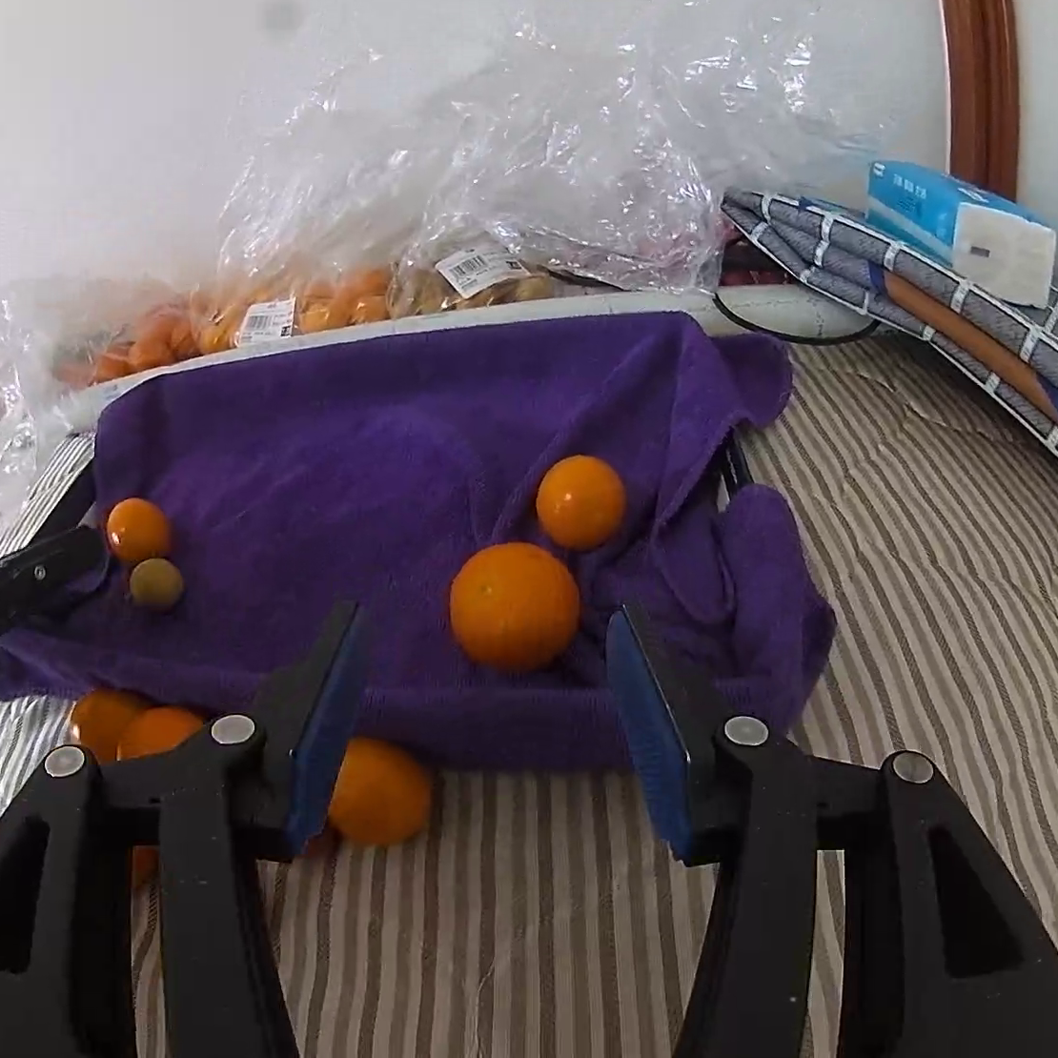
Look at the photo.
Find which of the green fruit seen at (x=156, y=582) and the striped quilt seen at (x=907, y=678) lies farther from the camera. The green fruit
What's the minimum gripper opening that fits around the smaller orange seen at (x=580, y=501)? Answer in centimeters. 3.2 cm
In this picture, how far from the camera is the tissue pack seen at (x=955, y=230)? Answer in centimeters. 24.0 cm
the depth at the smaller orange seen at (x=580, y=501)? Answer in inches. 7.8 in
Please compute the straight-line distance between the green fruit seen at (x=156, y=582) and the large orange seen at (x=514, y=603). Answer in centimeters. 16.1 cm
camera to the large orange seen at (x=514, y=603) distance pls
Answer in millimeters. 166 mm
